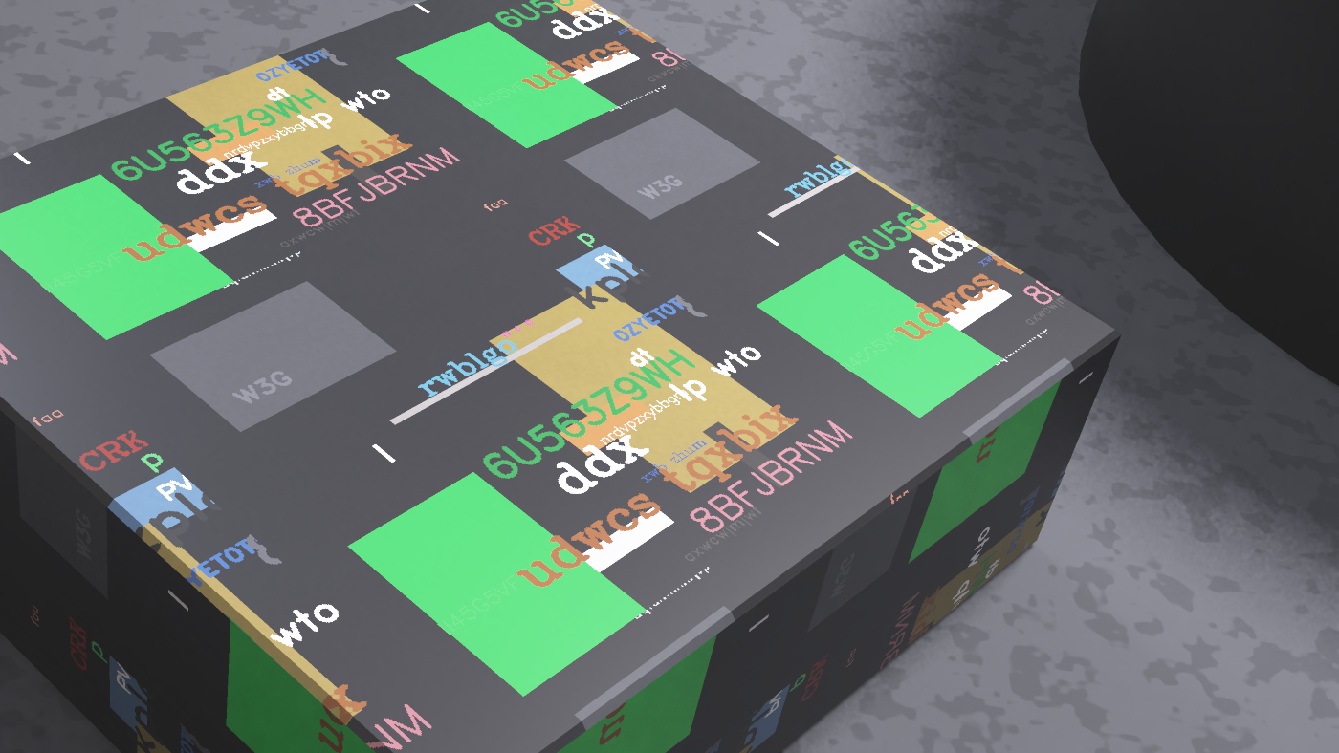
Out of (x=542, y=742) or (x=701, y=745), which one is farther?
(x=701, y=745)

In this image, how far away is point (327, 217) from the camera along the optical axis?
0.831 feet

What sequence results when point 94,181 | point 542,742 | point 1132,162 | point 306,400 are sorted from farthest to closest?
point 1132,162
point 94,181
point 306,400
point 542,742

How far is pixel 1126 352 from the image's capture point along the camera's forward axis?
1.080 feet

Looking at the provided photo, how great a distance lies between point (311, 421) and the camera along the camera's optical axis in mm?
224

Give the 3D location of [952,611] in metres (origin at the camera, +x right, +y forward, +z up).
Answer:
(0.039, 0.277, -0.033)

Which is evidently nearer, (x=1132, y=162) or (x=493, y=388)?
(x=493, y=388)

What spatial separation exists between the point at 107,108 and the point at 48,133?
12 mm

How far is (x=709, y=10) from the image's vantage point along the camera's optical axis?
1.281ft

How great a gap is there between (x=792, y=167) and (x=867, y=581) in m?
0.067

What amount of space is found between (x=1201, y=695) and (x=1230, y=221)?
0.322ft

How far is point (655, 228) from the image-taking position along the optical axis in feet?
0.864

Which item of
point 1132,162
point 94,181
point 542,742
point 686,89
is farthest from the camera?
point 1132,162

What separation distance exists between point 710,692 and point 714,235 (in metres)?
0.070

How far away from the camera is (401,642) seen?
0.663 feet

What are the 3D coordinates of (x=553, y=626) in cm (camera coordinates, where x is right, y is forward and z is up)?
(-1.2, 20.7, -2.6)

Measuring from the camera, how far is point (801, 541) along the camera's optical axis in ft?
0.733

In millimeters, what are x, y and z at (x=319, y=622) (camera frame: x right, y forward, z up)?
(-35, 202, -25)

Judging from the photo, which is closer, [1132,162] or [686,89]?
[686,89]

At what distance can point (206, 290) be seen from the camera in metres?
0.238

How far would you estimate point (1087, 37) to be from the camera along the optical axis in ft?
1.301

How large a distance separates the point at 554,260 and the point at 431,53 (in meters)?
0.049

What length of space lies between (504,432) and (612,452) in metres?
0.013
